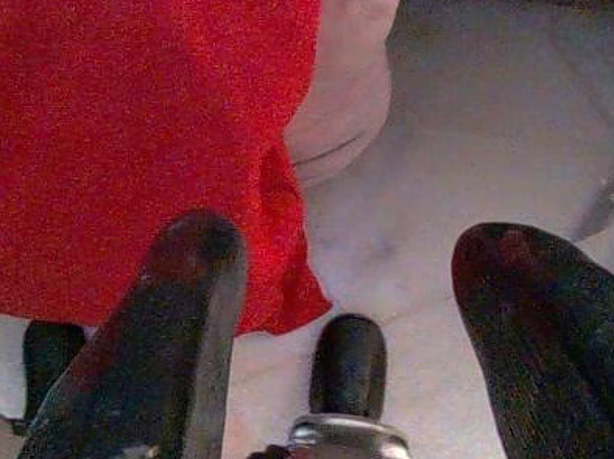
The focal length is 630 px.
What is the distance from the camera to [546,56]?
0.636 m

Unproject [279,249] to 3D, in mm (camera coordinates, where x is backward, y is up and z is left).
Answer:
(-394, -12, 18)

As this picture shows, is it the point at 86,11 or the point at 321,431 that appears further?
the point at 321,431

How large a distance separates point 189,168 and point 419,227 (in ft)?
1.261

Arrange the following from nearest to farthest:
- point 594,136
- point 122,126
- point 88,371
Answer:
point 88,371 → point 122,126 → point 594,136

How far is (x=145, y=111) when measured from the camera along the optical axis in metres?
0.255

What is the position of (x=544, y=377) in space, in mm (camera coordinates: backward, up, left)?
(-74, -17, -27)

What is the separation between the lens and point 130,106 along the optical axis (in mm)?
255

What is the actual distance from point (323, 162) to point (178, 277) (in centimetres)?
42.3

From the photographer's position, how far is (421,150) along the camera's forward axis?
0.636 metres

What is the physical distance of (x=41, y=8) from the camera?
0.715 feet

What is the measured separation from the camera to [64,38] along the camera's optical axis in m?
0.228

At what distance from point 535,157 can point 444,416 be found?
26.9cm

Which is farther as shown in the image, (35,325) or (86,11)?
(35,325)

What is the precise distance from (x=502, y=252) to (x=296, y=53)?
0.186m

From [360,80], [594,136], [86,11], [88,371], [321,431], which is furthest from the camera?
[594,136]

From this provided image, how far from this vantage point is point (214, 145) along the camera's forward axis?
273 mm

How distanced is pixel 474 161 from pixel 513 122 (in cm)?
5.5

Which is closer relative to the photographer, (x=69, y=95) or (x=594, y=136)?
(x=69, y=95)

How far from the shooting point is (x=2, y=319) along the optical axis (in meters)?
0.647

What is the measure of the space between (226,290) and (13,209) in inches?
12.24

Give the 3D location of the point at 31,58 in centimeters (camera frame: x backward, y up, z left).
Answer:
(-23.9, 6.8, 10.9)

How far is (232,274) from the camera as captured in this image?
0.087 metres
